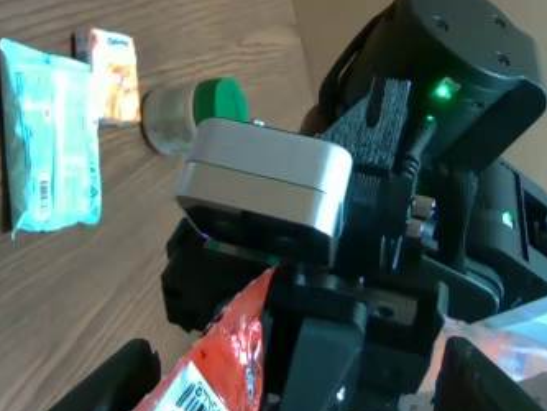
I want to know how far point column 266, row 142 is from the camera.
133 millimetres
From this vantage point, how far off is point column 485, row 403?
69 millimetres
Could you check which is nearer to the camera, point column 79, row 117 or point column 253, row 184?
point column 253, row 184
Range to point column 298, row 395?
162 millimetres
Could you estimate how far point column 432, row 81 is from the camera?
187 millimetres
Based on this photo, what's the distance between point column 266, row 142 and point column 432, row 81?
84 millimetres
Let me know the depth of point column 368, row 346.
199 millimetres
